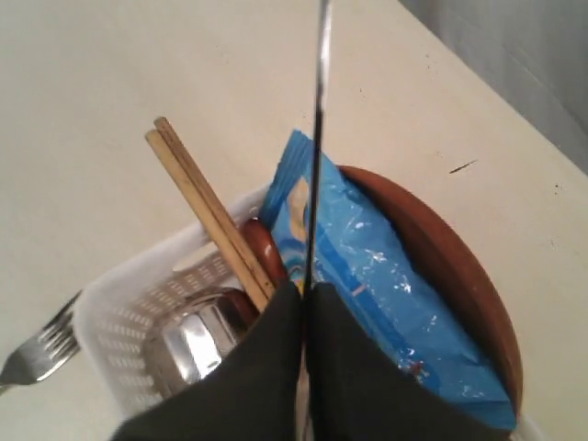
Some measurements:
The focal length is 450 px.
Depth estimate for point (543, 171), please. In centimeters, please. 34.1cm.
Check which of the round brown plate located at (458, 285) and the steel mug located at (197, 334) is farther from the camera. The steel mug.
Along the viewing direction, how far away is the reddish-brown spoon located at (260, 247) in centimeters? 22.3cm.
